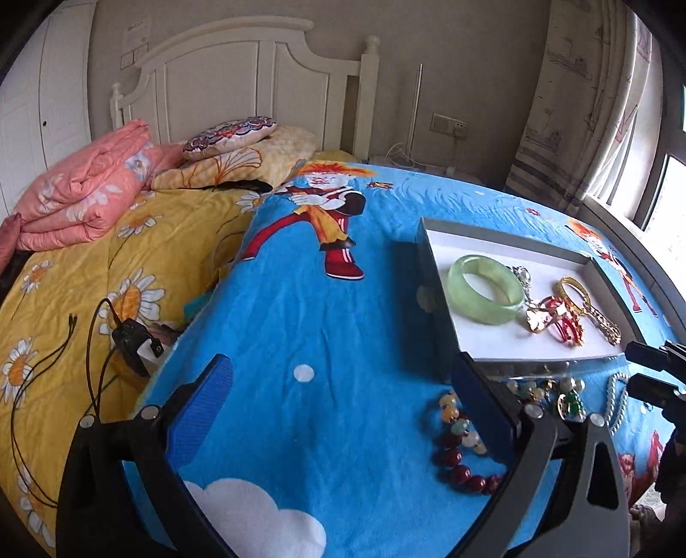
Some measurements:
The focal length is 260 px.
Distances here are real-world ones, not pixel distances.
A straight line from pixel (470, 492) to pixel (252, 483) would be 12.2 cm long.
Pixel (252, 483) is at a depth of 10.5 cm.
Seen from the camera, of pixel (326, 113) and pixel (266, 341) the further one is pixel (326, 113).
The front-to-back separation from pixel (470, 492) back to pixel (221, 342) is 6.8 cm.
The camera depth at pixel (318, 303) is 20.6 cm.
